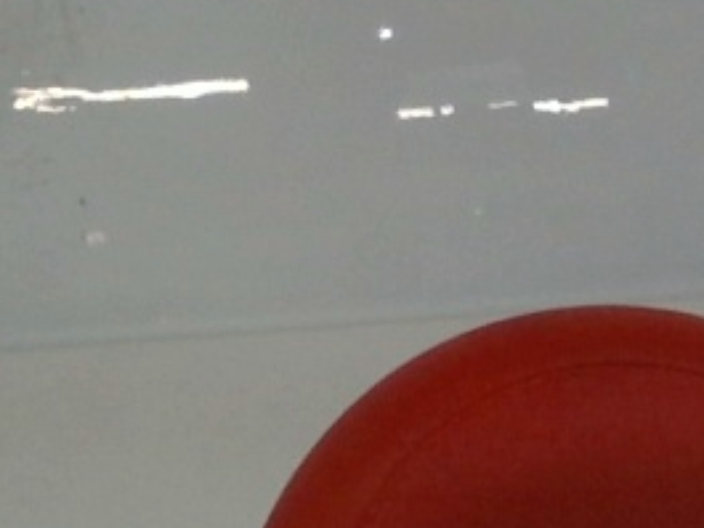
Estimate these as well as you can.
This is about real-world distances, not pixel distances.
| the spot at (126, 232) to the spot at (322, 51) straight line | 134 mm. |
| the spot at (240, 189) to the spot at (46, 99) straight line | 102 mm. |
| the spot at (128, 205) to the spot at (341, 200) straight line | 106 mm. |
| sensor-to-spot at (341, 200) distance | 547 mm. |
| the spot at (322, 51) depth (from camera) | 529 mm. |
